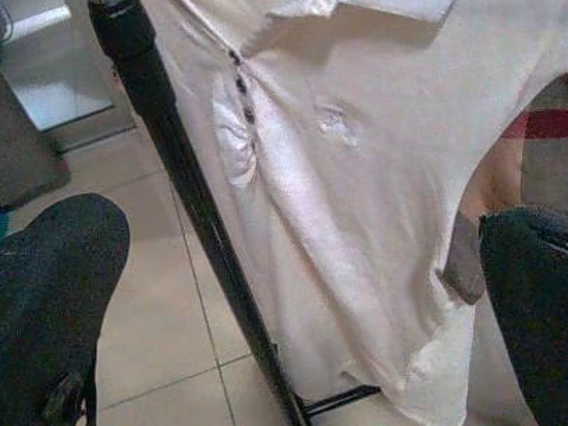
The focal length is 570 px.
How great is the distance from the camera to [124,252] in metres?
0.097

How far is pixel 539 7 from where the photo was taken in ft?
0.841

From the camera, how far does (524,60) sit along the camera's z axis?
279 millimetres

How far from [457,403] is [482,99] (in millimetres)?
383

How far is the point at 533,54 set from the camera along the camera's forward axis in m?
0.274

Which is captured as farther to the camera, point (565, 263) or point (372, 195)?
point (372, 195)

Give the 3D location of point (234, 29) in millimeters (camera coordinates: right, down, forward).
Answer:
(-31, -114, 347)

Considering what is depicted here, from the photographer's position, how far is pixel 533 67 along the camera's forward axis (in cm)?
27.9

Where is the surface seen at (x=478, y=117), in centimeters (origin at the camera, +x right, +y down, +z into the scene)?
(10.8, -5.3, 31.7)

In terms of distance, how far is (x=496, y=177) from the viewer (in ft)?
1.133

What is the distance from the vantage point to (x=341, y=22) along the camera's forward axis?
1.011ft

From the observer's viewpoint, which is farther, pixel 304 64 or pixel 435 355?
pixel 435 355

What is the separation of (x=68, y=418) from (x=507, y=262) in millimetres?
71

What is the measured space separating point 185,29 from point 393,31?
0.464ft

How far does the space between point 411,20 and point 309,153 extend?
133 millimetres

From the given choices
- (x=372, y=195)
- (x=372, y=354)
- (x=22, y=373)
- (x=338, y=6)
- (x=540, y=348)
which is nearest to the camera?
(x=22, y=373)

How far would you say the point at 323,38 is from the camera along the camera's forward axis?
0.322 m

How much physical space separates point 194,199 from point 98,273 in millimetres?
320

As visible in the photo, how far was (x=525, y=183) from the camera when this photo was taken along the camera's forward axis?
334mm

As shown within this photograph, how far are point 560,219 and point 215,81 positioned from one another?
32.6cm

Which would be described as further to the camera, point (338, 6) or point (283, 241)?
point (283, 241)

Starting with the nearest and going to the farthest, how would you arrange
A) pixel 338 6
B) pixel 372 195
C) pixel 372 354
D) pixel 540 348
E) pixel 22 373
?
pixel 22 373
pixel 540 348
pixel 338 6
pixel 372 195
pixel 372 354

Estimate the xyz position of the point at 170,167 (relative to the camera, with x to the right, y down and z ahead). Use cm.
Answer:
(-7.5, -3.0, 37.5)
